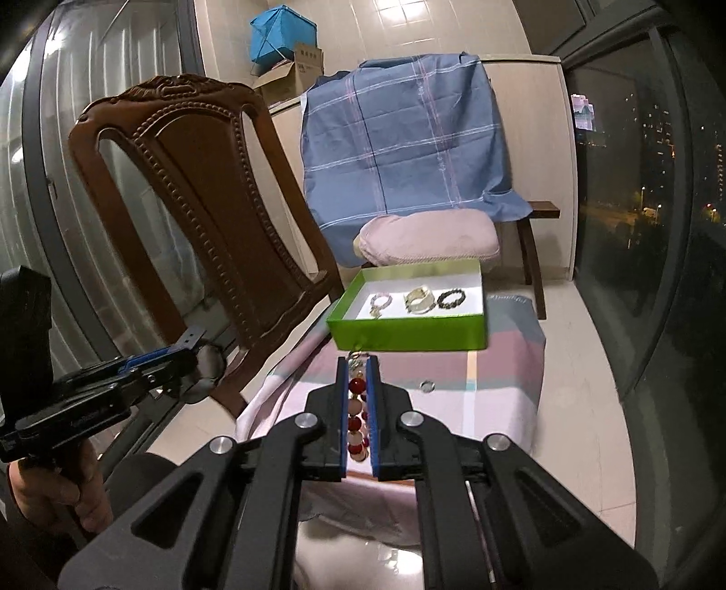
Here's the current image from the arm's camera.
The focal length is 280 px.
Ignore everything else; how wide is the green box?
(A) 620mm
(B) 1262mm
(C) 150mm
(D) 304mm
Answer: (D) 304mm
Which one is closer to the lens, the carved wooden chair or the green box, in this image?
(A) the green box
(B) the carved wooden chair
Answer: (B) the carved wooden chair
